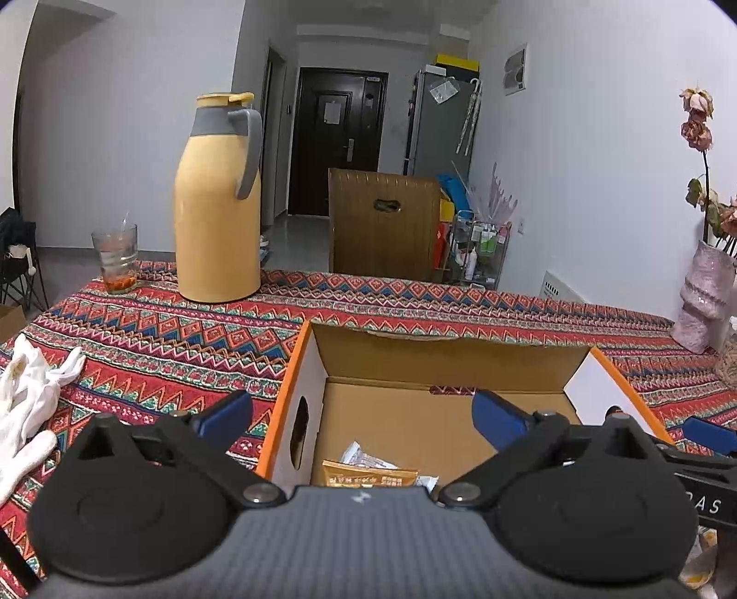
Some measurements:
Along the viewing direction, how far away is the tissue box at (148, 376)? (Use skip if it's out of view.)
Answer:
skip
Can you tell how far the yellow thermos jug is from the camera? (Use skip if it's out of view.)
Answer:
Its depth is about 42.8 centimeters.
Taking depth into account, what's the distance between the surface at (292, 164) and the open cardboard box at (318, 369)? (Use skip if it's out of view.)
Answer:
Roughly 462.8 centimeters.
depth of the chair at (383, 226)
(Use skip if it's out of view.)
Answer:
Somewhere near 110.0 centimeters.
